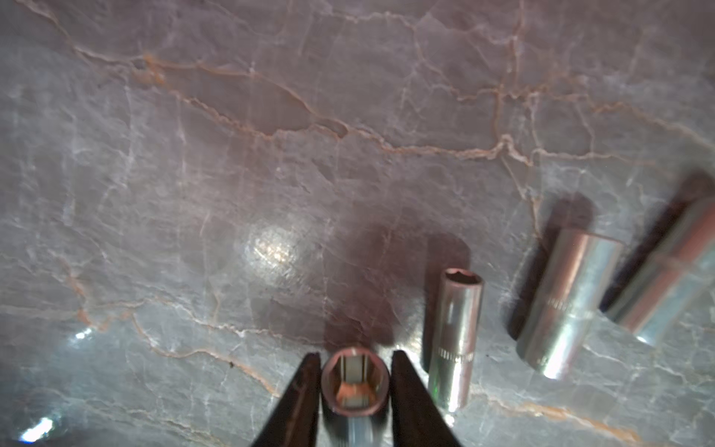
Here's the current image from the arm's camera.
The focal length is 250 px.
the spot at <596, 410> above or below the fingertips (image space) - below
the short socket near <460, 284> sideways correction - right by 3.6cm
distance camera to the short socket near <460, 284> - 8.5cm
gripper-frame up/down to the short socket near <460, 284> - up by 3.2cm
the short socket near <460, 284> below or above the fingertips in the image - above
